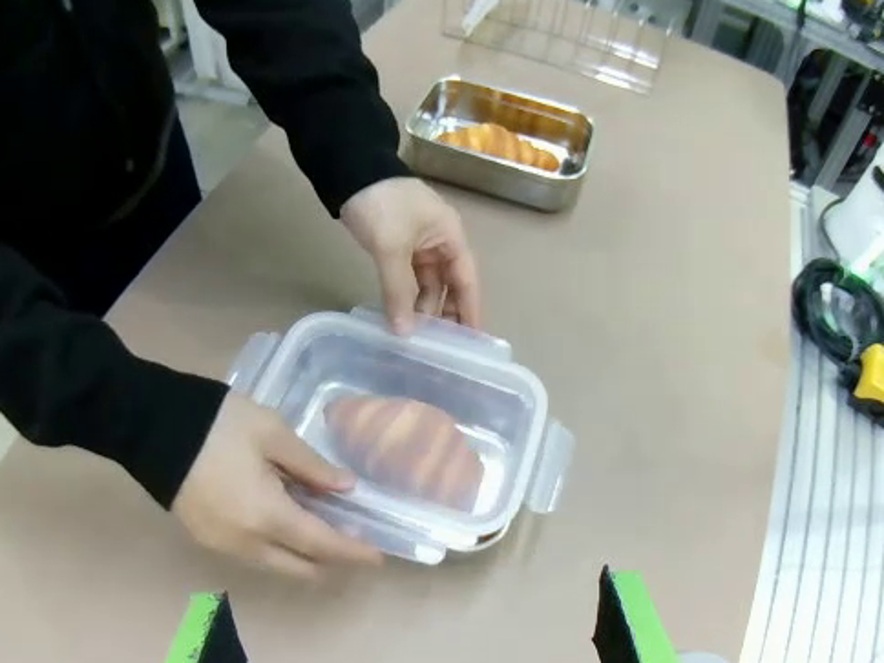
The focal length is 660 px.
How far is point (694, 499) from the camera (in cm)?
49.3
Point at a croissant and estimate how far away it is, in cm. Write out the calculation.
Location: (404, 444)
Edge pixels: (327, 422), (481, 467)
Size in the image = sqrt((481 - 327)^2 + (467 - 422)^2) = 160 px
Real size: about 11.2 cm
Distance from the camera = focal length * real size / size in the image = 660 * 11.2 / 160 = 46.2 cm
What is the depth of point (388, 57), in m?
0.785
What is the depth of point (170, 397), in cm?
34.8
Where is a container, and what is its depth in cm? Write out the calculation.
Location: (335, 357)
Edge pixels: (346, 315), (479, 546)
Size in the image = sqrt((479 - 346)^2 + (546 - 315)^2) = 267 px
Real size: about 18.7 cm
Distance from the camera = focal length * real size / size in the image = 660 * 18.7 / 267 = 46.2 cm
